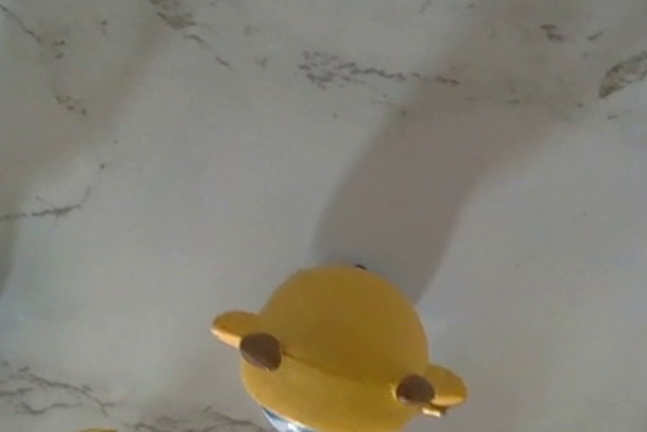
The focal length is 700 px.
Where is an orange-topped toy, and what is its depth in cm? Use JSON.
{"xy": [338, 372], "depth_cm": 9.9}
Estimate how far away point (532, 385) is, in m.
0.139
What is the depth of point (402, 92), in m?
0.135
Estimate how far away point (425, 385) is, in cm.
10.0
